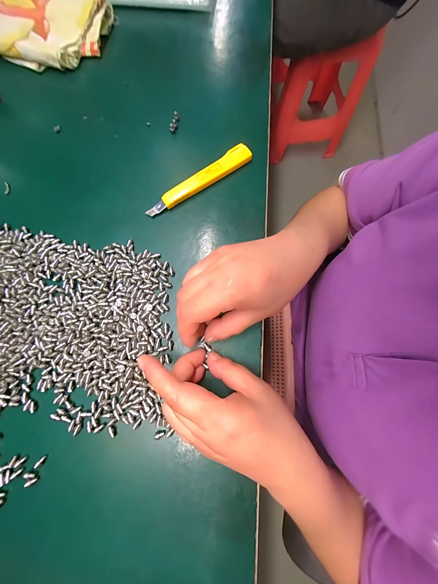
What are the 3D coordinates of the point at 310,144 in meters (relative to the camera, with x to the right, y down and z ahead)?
(0.428, -0.692, 1.032)

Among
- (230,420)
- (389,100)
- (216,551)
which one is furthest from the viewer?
(389,100)

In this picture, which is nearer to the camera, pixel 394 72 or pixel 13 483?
pixel 13 483

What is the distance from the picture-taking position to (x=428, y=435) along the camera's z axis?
0.147 metres

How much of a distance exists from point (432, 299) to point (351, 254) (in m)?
0.082

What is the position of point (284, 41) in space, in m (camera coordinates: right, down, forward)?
(0.191, -0.727, 0.641)

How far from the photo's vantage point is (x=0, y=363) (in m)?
0.218

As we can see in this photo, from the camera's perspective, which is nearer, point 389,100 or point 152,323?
point 152,323

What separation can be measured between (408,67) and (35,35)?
124.3 cm

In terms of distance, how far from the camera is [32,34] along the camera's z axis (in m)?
0.286

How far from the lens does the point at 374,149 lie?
1.186 m

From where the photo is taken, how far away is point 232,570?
0.609 feet

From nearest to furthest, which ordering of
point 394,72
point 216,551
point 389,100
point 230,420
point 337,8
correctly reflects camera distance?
point 230,420, point 216,551, point 337,8, point 394,72, point 389,100

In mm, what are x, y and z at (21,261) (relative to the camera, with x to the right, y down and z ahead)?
(-212, -32, 238)

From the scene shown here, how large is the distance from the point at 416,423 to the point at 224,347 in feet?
0.500

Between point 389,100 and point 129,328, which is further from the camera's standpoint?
point 389,100

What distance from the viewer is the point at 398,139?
3.925 feet

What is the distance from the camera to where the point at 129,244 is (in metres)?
0.242

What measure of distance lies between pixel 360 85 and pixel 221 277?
1154 mm

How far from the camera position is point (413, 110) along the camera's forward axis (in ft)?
3.492

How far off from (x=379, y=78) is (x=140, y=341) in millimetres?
1291

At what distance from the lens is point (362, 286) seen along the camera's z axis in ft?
0.693

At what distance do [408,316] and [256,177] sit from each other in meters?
0.204
